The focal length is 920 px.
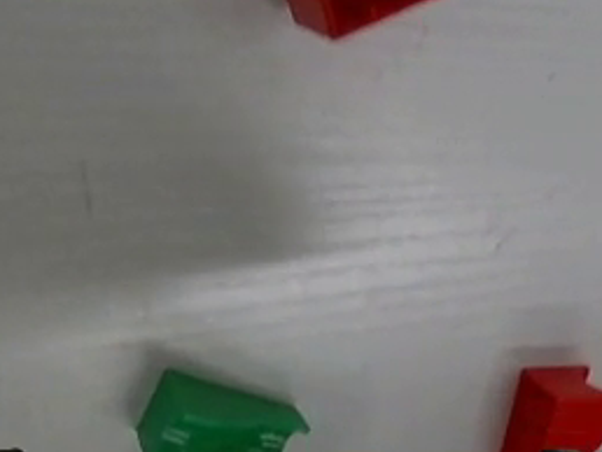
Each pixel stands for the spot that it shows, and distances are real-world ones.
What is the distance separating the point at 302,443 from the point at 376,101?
0.075 metres

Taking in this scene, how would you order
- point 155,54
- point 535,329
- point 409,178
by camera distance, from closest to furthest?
point 155,54
point 409,178
point 535,329

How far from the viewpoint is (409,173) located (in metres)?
0.185

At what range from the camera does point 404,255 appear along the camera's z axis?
0.191 m

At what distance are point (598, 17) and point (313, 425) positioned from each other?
10.2 centimetres

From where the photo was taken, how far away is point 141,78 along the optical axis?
0.162m

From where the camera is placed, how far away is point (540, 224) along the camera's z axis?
200 mm

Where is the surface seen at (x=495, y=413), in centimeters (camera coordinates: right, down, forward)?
(4.7, 4.5, 21.4)

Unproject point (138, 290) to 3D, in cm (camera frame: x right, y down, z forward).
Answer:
(-3.1, 1.2, 17.4)

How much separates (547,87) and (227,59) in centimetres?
6.7

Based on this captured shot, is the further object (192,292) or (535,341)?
(535,341)

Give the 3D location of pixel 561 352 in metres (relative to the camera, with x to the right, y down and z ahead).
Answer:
(0.062, 0.030, 0.214)

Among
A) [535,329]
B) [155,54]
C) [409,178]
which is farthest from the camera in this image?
[535,329]

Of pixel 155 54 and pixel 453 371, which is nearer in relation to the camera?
pixel 155 54

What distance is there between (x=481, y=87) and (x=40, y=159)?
8.5cm

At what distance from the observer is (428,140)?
7.26 inches

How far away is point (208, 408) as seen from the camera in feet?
0.580

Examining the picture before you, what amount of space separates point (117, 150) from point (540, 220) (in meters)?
0.092

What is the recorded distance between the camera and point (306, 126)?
175 mm

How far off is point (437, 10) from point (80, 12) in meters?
0.065

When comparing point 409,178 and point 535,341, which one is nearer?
point 409,178

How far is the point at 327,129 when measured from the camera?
17.6cm

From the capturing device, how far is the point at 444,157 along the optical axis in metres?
0.187
